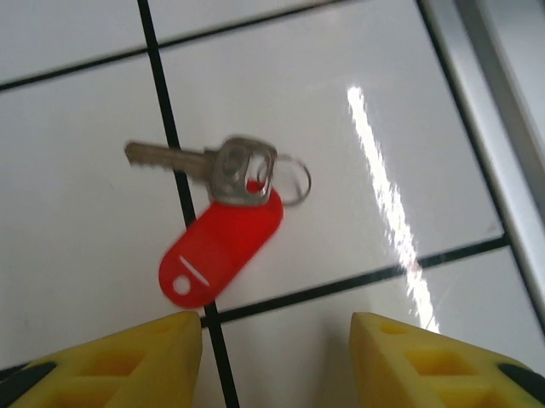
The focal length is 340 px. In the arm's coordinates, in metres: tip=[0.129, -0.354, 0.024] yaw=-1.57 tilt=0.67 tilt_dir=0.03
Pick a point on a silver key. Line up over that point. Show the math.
Silver key: at (224, 167)
Where the gripper would land: (276, 322)
Gap right in the image ≈ -0.017 m
Gap up in the image ≈ 0.050 m
Image right, in the arm's axes = (cos(yaw), sin(yaw)) = (cos(-1.57), sin(-1.57)) = (0.001, -1.000)
Image up, in the arm's axes = (-sin(yaw), cos(yaw)) = (1.000, 0.001)
Move = gap right × image right + gap up × image up = -0.017 × (0.001, -1.000) + 0.050 × (1.000, 0.001) = (0.050, 0.017) m
Target = tip + move = (0.129, -0.354) + (0.050, 0.017) = (0.179, -0.337) m
Length of the move = √(0.050² + 0.017²) = 0.053 m
Lined up to begin with (within 0.02 m)? 0.053 ≥ 0.02, so no
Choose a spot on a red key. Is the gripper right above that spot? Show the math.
Red key: at (224, 238)
Where the gripper would land: (276, 322)
Gap right in the image ≈ -0.017 m
Gap up in the image ≈ 0.026 m
Image right, in the arm's axes = (cos(yaw), sin(yaw)) = (cos(-1.57), sin(-1.57)) = (0.001, -1.000)
Image up, in the arm's axes = (-sin(yaw), cos(yaw)) = (1.000, 0.001)
Move = gap right × image right + gap up × image up = -0.017 × (0.001, -1.000) + 0.026 × (1.000, 0.001) = (0.026, 0.017) m
Target = tip + move = (0.129, -0.354) + (0.026, 0.017) = (0.155, -0.337) m
Length of the move = √(0.026² + 0.017²) = 0.031 m
Lined up (within 0.02 m)? 0.031 ≥ 0.02, so no
